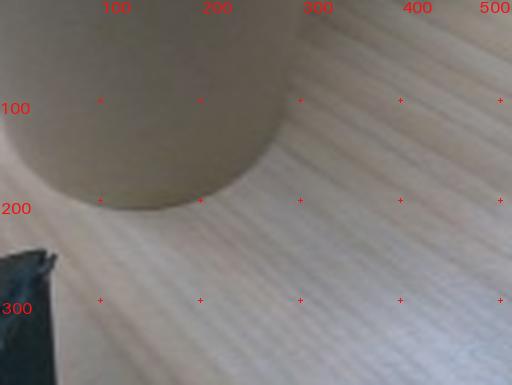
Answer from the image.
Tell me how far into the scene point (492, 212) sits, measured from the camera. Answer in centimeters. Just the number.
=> 13.8
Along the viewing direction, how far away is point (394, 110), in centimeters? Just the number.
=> 15.0
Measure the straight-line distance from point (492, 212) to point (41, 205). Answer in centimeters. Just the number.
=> 7.8
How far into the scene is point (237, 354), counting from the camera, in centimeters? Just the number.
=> 12.1
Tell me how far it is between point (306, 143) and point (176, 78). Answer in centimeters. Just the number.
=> 4.2
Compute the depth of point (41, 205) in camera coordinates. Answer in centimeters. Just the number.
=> 13.6
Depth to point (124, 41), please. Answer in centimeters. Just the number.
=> 10.1
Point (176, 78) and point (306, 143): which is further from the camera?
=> point (306, 143)
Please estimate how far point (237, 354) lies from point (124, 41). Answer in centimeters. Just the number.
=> 5.0
